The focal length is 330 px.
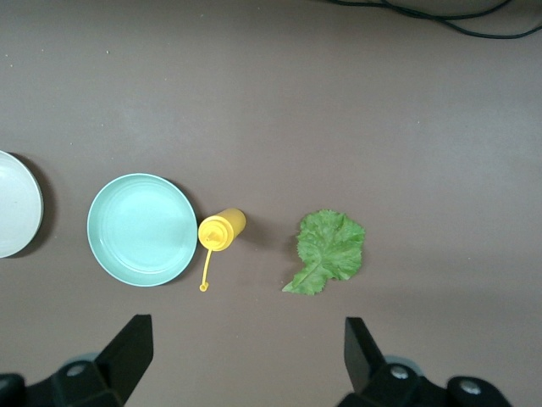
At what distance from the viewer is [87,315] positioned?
0.614m

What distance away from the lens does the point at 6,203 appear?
23.26 inches

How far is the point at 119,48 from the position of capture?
0.565 meters

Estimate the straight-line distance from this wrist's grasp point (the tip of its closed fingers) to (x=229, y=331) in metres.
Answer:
0.469

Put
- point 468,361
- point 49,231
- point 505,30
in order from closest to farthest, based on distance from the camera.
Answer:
point 505,30 → point 468,361 → point 49,231

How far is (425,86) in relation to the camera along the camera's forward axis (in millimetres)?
532

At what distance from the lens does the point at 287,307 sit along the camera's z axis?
1.913 feet

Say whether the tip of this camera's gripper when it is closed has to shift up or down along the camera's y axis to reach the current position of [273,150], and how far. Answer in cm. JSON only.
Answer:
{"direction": "up", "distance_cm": 15.2}

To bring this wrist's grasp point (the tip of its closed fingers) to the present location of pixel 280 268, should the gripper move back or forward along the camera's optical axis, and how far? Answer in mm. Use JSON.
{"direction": "forward", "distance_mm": 414}

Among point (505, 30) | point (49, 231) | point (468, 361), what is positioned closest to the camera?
point (505, 30)

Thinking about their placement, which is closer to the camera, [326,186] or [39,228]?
[326,186]

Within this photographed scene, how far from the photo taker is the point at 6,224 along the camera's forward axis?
0.595 metres

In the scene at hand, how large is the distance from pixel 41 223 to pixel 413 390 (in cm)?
69.3

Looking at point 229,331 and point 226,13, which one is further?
point 229,331

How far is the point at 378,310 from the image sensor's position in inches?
22.46

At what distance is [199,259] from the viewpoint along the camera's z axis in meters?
0.587

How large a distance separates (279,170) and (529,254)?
441 millimetres

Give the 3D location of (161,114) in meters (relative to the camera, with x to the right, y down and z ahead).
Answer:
(-0.194, -0.158, 0.569)

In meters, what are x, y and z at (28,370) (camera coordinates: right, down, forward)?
(-0.477, 0.324, 0.634)

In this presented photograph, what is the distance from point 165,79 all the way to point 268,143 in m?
0.211

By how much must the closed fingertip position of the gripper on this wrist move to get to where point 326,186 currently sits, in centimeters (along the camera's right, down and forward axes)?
(10.2, -9.2, 39.5)

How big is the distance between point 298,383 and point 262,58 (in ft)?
1.894

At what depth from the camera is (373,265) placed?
56.5 cm

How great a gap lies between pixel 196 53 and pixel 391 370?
573 mm

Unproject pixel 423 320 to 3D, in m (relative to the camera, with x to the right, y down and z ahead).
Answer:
(0.261, 0.200, 0.566)

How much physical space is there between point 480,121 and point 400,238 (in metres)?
0.229
